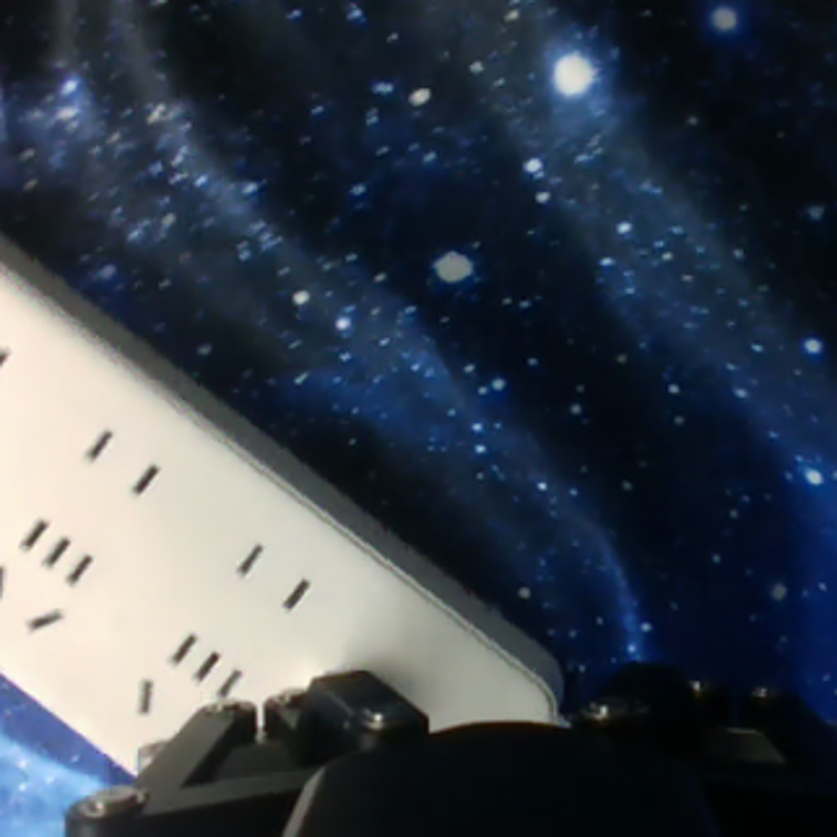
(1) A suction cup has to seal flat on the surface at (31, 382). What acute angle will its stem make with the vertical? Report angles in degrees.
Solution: roughly 1 deg
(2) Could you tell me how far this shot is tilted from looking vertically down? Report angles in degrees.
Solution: roughly 12 deg
